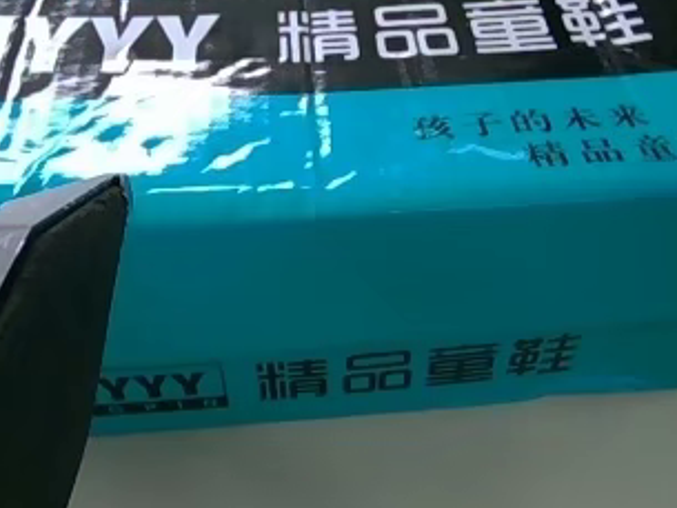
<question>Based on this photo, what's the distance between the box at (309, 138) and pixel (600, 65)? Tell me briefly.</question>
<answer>roughly 0.064 m</answer>
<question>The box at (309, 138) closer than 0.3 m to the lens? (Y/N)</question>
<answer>Y</answer>
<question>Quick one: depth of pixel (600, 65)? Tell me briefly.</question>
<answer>About 0.176 m.</answer>
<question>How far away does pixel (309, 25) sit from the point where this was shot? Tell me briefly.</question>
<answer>Roughly 0.183 m from the viewpoint.</answer>
